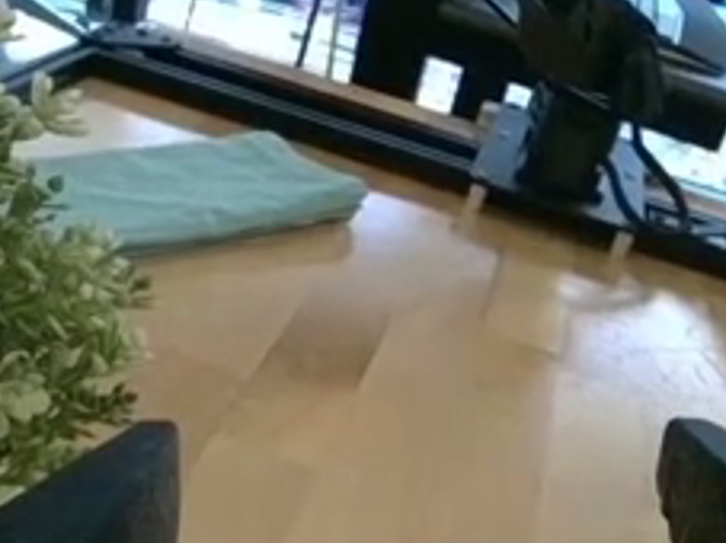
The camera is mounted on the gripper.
Input: Say the depth of the spot at (375, 145). In cm, please.
Output: About 77.3 centimetres.
Input: The spot at (513, 455) is it farther from camera than the spot at (602, 282)? Answer yes or no.
Output: No
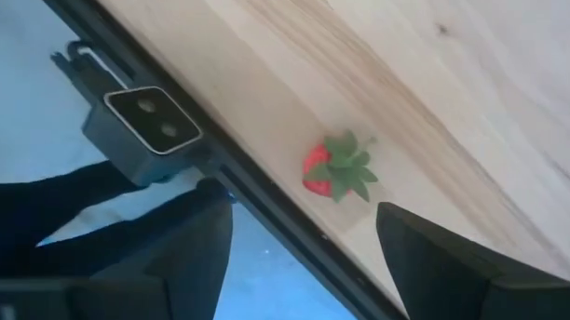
Input: Say the depth of the spot at (425, 98). In cm, please.
Output: About 15.6 centimetres.
Input: The spot at (423, 249) is it farther from camera than the spot at (427, 30)? Answer yes or no.
Output: No
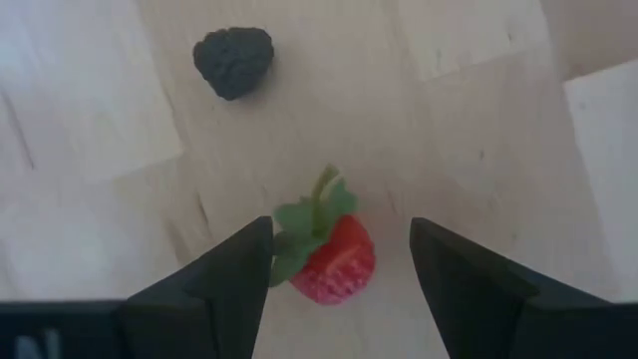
Input: Say the depth of the spot at (576, 155). In cm, please.
Output: About 11.6 centimetres.
Input: The spot at (548, 172) is it farther from camera than the spot at (129, 163)? Answer yes or no.
Output: No
